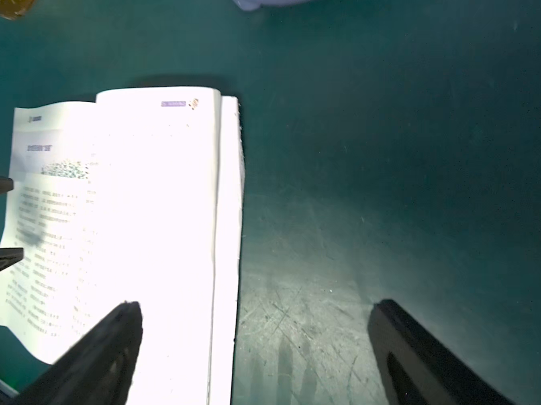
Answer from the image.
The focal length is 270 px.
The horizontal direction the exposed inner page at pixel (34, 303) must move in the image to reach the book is right.
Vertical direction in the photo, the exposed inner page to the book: up.
